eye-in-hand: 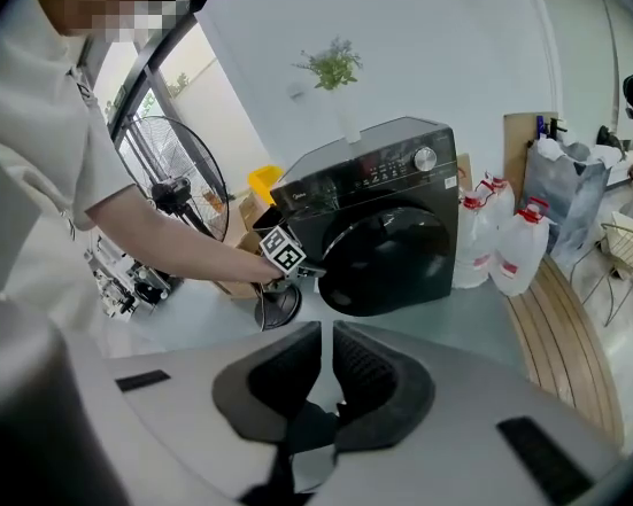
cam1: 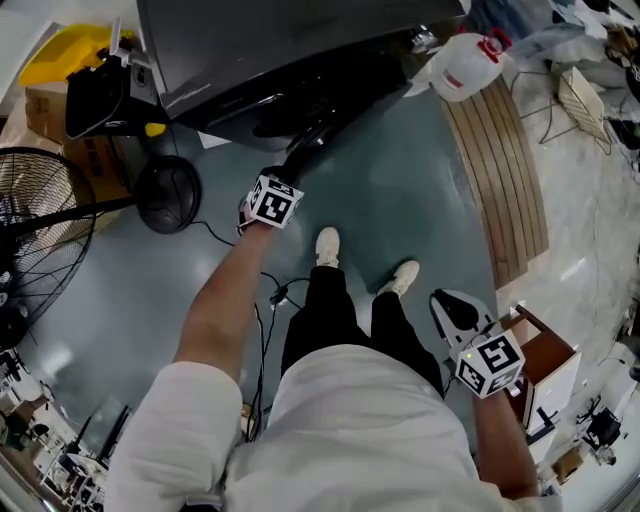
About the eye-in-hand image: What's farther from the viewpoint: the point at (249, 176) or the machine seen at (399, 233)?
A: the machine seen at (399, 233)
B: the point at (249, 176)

B: the point at (249, 176)

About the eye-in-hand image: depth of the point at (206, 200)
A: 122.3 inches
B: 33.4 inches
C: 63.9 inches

C: 63.9 inches

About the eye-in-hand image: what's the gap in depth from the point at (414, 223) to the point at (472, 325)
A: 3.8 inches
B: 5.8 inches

B: 5.8 inches

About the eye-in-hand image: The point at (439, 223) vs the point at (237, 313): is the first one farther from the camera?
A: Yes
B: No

B: No

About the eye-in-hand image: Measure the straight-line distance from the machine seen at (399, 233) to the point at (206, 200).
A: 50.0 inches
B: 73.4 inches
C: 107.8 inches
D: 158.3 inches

B: 73.4 inches

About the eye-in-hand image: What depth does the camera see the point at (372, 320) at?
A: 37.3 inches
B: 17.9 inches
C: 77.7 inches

A: 37.3 inches

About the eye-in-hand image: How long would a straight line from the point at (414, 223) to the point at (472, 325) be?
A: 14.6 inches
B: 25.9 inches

B: 25.9 inches

